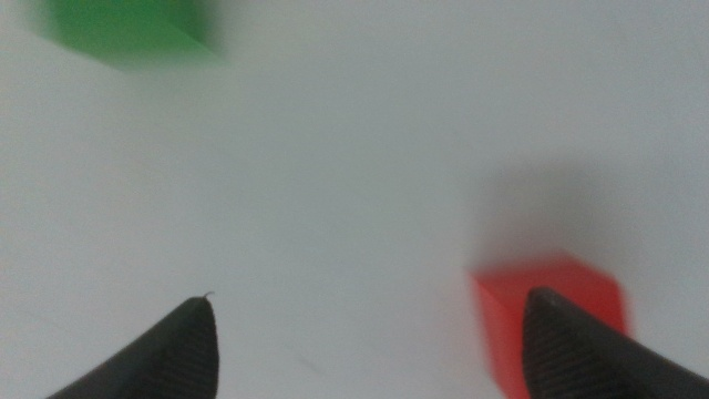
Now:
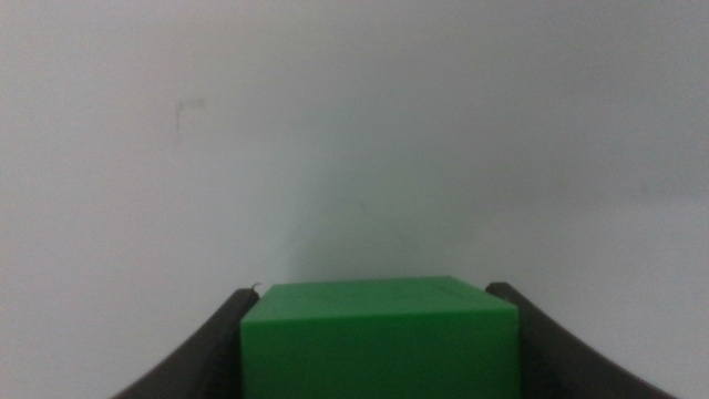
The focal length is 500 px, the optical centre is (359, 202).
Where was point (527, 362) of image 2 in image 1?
on the gripper
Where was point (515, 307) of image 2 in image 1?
on the gripper
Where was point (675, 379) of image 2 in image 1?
[432, 56]
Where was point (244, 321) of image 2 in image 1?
on the gripper
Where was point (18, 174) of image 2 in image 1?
out of view
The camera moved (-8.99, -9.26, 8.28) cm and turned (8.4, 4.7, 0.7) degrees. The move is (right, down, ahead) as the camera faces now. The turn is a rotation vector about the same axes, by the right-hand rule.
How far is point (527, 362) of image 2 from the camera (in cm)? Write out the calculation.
In image 1: it moves with the camera, so can't triangulate
Depth by eye ≈ 9.2 cm
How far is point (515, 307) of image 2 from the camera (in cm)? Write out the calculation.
In image 1: it moves with the camera, so can't triangulate
Depth by eye ≈ 10.2 cm
